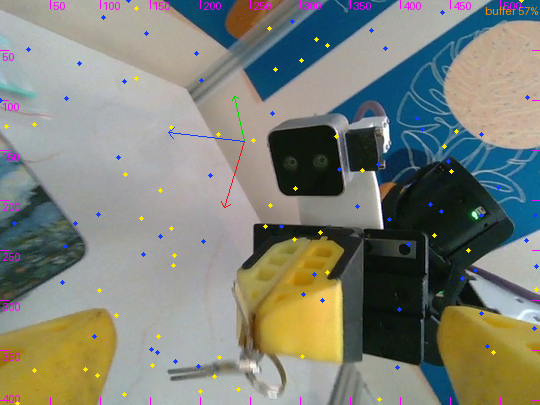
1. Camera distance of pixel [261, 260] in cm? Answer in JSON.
{"value_cm": 16.2}
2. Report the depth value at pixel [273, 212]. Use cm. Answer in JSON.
{"value_cm": 78.6}
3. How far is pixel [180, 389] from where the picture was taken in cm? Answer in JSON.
{"value_cm": 34.2}
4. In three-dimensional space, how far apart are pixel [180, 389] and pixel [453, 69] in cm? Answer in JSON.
{"value_cm": 71.1}
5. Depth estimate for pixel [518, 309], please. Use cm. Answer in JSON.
{"value_cm": 27.6}
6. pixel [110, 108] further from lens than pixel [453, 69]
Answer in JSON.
{"value": false}
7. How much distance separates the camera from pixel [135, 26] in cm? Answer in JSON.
{"value_cm": 56.5}
